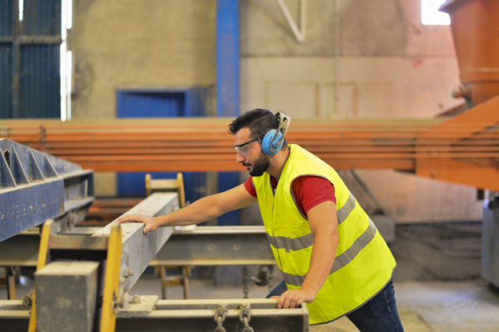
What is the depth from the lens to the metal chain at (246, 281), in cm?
337.1
